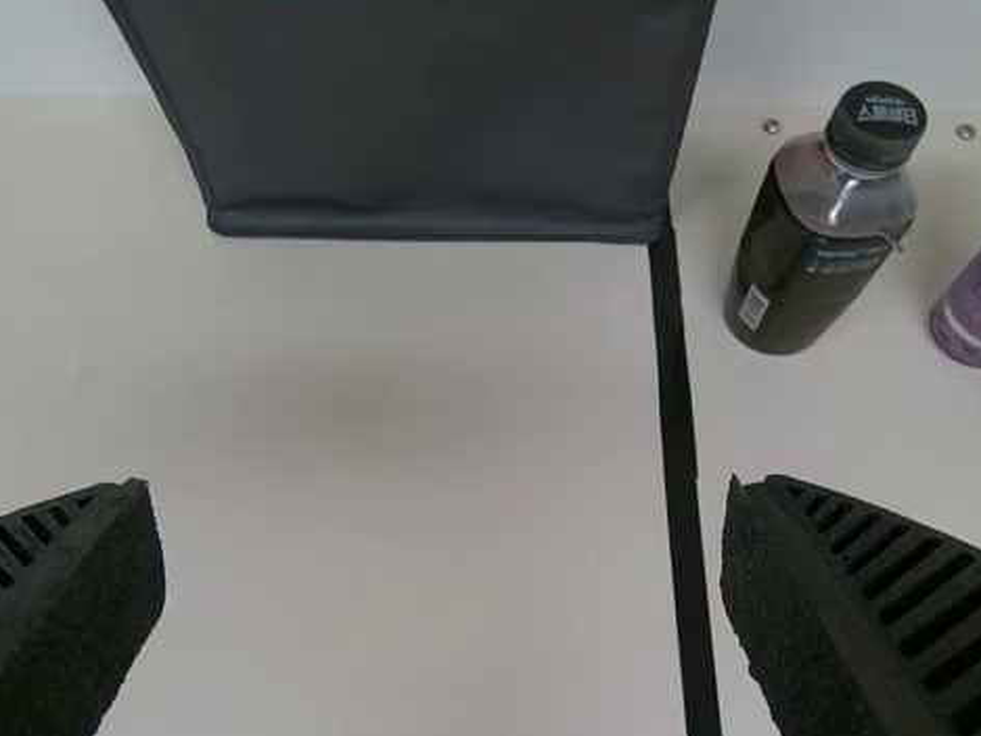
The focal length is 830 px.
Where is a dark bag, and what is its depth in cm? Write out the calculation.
Pixel: (419, 128)
Opposite edges: (155, 96), (689, 96)
Apparent size = 689 - 155 = 534 px
Actual size: about 29.4 cm
Depth = focal length * actual size / apparent size = 830 * 29.4 / 534 = 45.7 cm
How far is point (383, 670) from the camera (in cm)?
42.8
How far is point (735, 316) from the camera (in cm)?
50.1
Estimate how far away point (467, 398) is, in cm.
49.6
